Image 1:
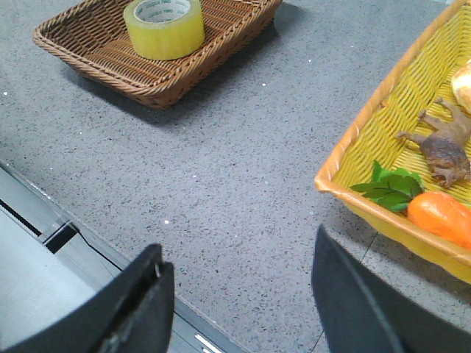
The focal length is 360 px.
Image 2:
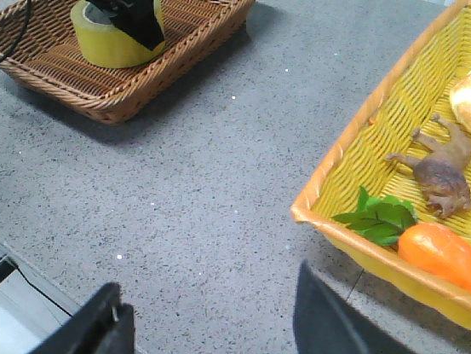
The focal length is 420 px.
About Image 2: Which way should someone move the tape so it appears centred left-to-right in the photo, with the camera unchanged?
Right.
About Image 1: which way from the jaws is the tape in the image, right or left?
Left.
